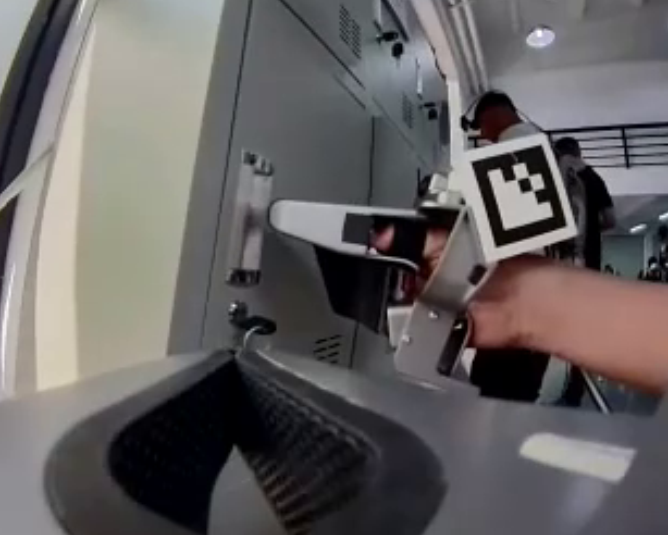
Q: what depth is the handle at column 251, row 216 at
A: 255 mm.
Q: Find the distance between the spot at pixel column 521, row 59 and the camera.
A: Around 5465 mm.
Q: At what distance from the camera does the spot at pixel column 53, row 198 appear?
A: About 343 mm from the camera.
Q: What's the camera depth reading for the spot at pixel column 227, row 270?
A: The camera is 240 mm from the spot at pixel column 227, row 270.
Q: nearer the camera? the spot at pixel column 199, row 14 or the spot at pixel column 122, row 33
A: The nearer one is the spot at pixel column 199, row 14.
